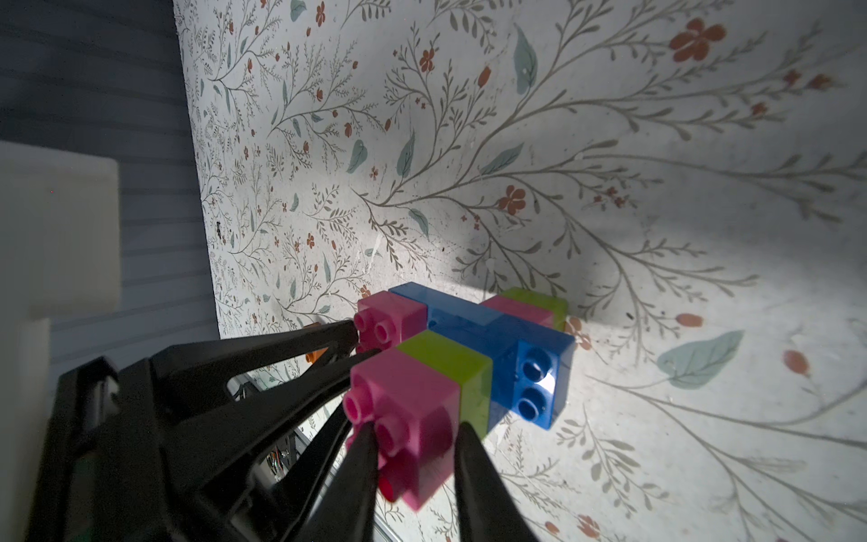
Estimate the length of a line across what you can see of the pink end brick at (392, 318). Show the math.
Real size: about 3.7 cm
Opposite edges: (355, 324), (426, 314)
Apparent size = sqrt((426 - 355)^2 + (324 - 314)^2) = 72 px
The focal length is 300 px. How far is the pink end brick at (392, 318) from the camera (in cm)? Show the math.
Distance = focal length * real size / apparent size = 300 * 3.7 / 72 = 15.4 cm
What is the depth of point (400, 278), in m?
0.25
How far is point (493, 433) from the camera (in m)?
0.21
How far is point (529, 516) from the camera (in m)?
0.20
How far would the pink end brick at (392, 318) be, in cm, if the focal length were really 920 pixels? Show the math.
Distance = focal length * real size / apparent size = 920 * 3.7 / 72 = 47.3 cm
